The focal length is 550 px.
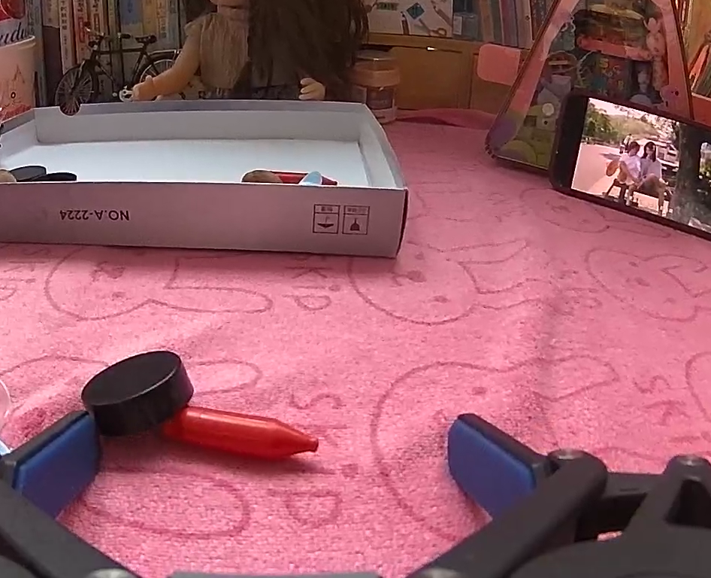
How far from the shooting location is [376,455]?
16.0 centimetres

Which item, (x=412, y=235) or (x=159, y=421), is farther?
(x=412, y=235)

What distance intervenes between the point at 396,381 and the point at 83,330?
0.121m

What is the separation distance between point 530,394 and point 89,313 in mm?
174

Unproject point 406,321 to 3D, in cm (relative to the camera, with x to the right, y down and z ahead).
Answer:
(2.1, 1.3, 22.7)

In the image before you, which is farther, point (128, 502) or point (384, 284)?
point (384, 284)

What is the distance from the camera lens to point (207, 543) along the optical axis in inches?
4.95

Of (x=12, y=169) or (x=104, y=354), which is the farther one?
(x=12, y=169)

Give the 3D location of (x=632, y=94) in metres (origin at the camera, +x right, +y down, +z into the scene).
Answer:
(0.230, -0.155, 0.398)

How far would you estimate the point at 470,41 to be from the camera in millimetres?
573

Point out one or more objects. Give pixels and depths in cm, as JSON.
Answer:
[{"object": "red crayon", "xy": [238, 434], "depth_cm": 14.9}, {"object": "black disc", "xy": [138, 393], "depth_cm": 14.4}, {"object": "phone", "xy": [659, 171], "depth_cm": 36.6}, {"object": "white box", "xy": [148, 223], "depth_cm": 25.7}]

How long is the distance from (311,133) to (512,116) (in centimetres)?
16.9

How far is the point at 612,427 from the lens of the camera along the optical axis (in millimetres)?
175

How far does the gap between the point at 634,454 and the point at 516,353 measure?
64 millimetres

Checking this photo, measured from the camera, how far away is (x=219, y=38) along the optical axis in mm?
487

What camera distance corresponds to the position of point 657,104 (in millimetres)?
380

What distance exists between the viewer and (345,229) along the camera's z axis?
0.266m

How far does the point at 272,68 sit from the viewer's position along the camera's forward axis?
1.562 feet
